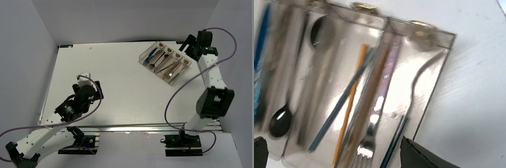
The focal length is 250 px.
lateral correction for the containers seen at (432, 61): Right: 126 mm.
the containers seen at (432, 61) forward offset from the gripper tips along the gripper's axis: 189 mm.
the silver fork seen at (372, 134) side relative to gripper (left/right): Right.
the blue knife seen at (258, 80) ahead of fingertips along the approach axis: 235 mm.
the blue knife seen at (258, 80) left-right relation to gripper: Left.
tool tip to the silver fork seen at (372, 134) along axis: 130 mm.
